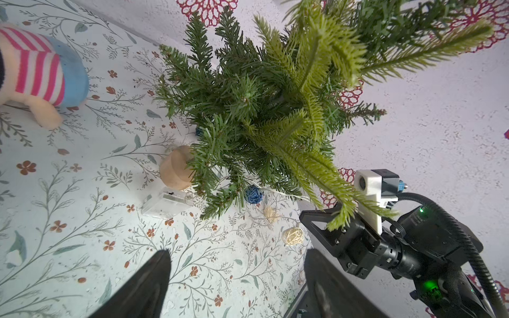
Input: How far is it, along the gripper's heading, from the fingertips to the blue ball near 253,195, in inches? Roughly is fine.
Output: Roughly 13 in.
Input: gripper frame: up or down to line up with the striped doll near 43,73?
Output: You'd move up.
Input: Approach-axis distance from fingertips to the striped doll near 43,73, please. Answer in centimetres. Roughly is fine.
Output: Approximately 18 cm.
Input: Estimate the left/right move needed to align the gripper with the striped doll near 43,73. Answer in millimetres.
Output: Approximately 244 mm to the left.
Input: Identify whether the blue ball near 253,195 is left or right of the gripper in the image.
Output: Right, as far as I can tell.
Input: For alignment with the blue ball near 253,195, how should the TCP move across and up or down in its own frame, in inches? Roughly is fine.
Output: The gripper should go 1 in to the right and 9 in down.
